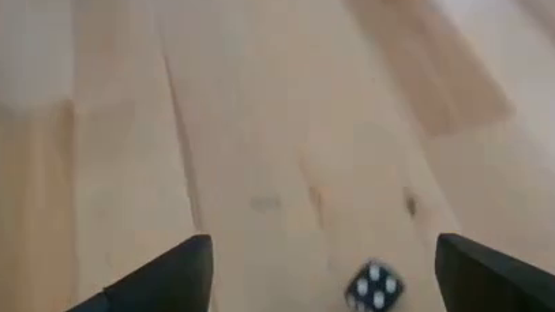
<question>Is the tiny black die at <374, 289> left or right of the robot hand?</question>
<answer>right</answer>
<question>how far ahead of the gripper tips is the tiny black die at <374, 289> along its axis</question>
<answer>0.9 in</answer>
